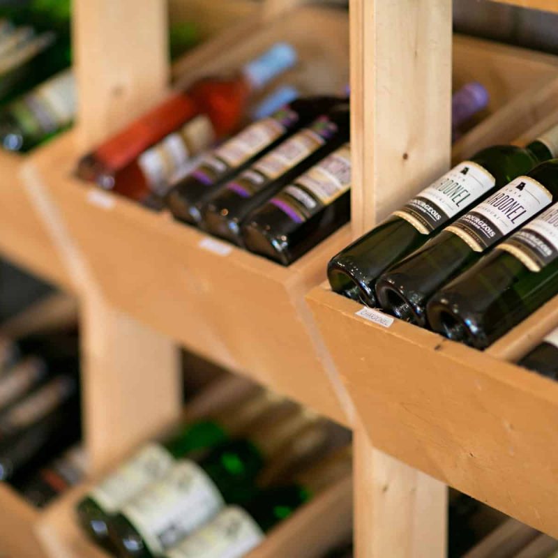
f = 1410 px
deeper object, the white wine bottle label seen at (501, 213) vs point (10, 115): point (10, 115)
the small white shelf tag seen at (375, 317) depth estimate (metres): 1.2
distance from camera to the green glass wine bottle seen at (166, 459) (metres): 1.7
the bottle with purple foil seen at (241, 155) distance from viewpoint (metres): 1.4
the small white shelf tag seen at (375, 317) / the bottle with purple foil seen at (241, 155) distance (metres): 0.3
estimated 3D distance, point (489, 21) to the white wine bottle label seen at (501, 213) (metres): 0.4
